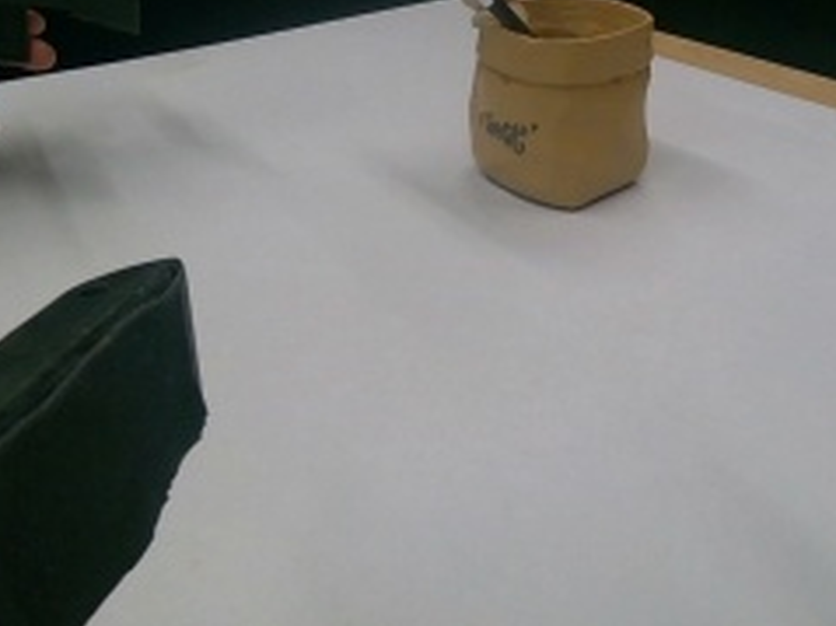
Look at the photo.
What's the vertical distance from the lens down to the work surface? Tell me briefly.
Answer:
The lens's height over the work surface is 15.6 cm.
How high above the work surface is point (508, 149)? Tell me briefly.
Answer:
Relative to the work surface, the height of point (508, 149) is 2.3 cm.
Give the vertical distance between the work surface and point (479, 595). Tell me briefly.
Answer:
Relative to the work surface, the height of point (479, 595) is 0.0 cm.
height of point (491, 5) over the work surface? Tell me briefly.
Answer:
Relative to the work surface, the height of point (491, 5) is 8.4 cm.
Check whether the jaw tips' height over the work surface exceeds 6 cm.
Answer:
yes
